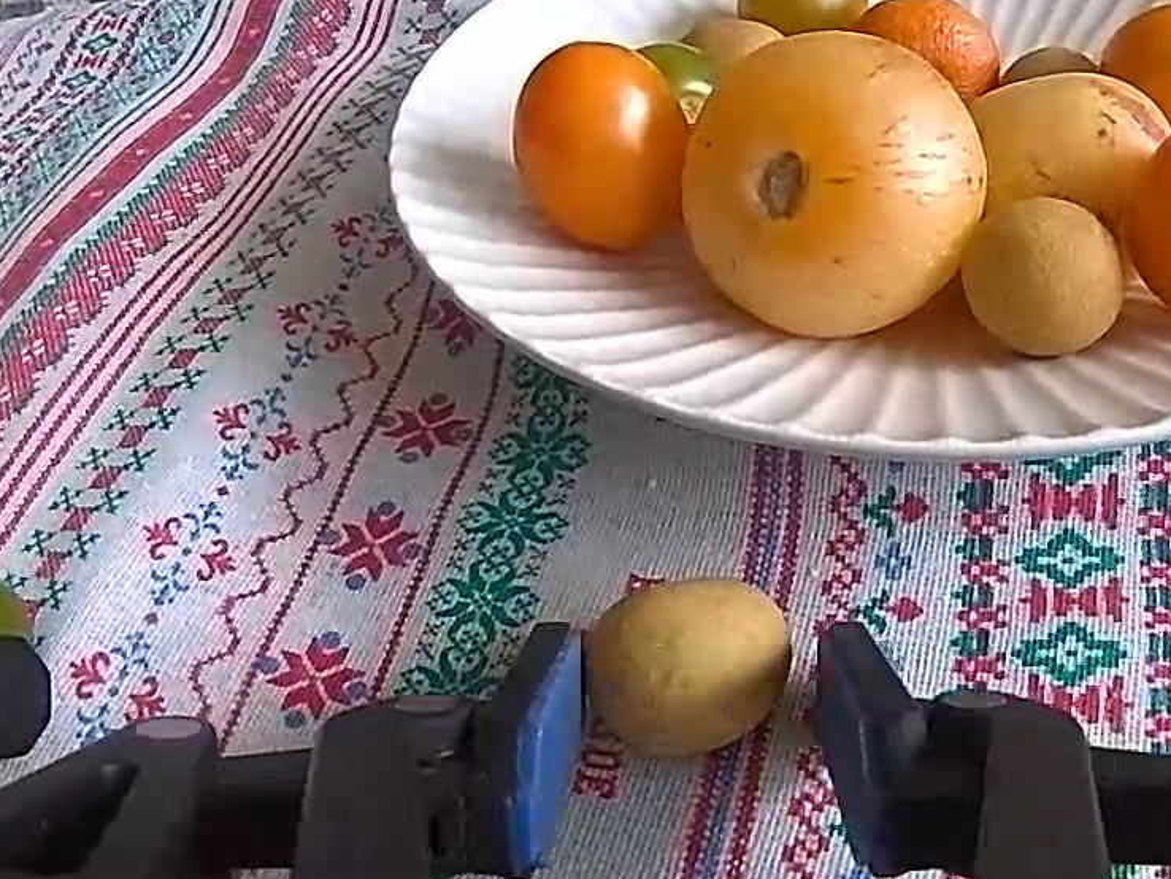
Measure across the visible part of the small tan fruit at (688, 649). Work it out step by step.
Actual span ≈ 2.4 cm
Opposite edges: (688, 579), (688, 757)
Span in pixels = 757 - 579 = 178 px
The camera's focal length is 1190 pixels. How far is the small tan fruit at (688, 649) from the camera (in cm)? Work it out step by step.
Distance = focal length · actual span / span in pixels = 1190 · 2.4 / 178 = 16.0 cm
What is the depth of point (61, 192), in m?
0.29
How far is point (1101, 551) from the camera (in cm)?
17.9
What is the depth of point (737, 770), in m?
0.16
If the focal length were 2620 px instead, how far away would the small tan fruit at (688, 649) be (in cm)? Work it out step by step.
Distance = focal length · actual span / span in pixels = 2620 · 2.4 / 178 = 35.3 cm
